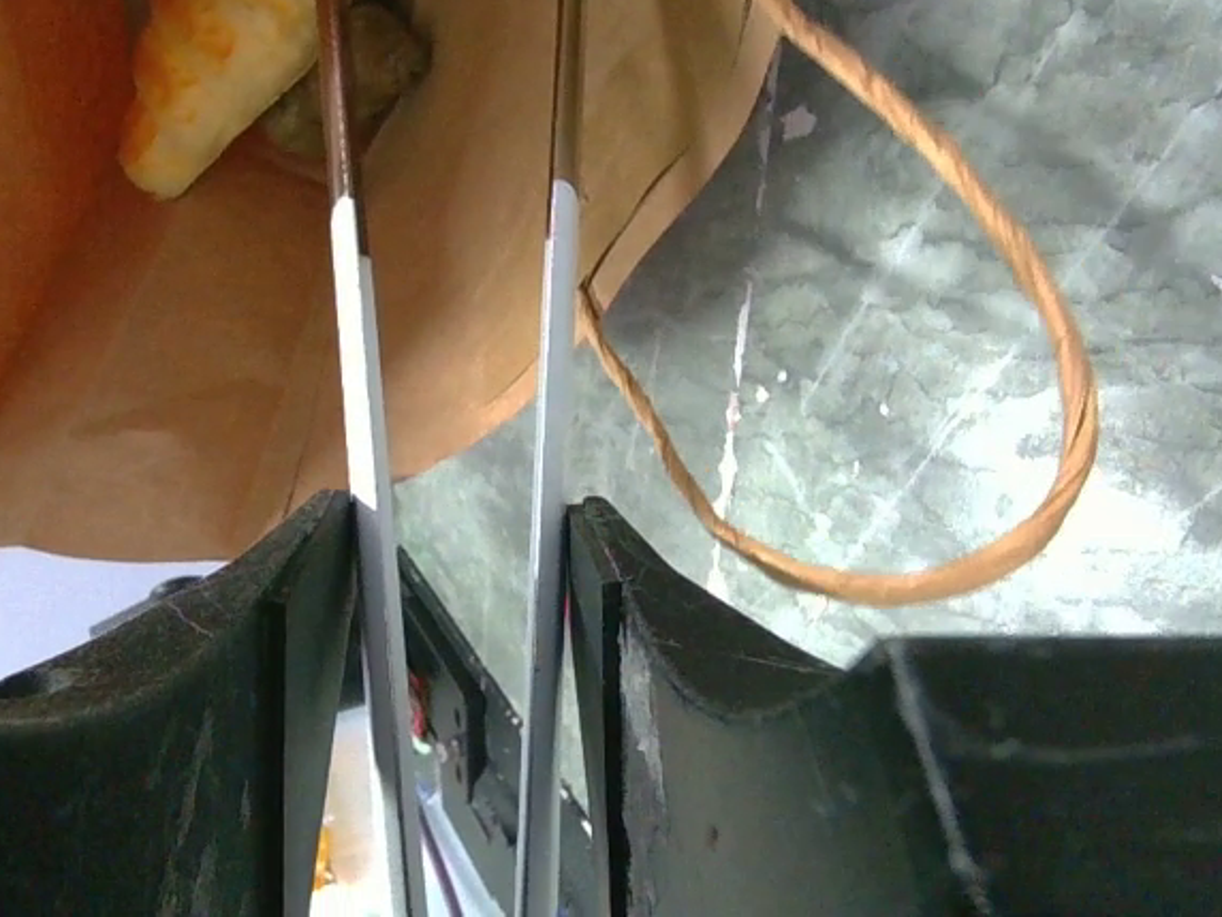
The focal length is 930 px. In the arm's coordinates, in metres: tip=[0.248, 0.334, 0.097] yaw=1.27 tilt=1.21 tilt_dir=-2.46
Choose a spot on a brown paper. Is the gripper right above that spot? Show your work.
Brown paper: at (71, 398)
Where the gripper would land: (876, 437)
Gap right in the image ≈ -0.162 m
Gap up in the image ≈ -0.021 m (measured in the arm's xy plane; from this camera angle, the point appears above the landing spot)
Image right, in the arm's axes = (cos(yaw), sin(yaw)) = (cos(1.27), sin(1.27)) = (0.296, 0.955)
Image up, in the arm's axes = (-sin(yaw), cos(yaw)) = (-0.955, 0.296)
Move = gap right × image right + gap up × image up = -0.162 × (0.296, 0.955) + (-0.021) × (-0.955, 0.296) = (-0.028, -0.161) m
New position = tip + move = (0.248, 0.334) + (-0.028, -0.161) = (0.220, 0.173) m
Length of the move = √((-0.028)² + (-0.161)²) = 0.163 m
Lined up (within 0.02 m)? 0.163 ≥ 0.02, so no
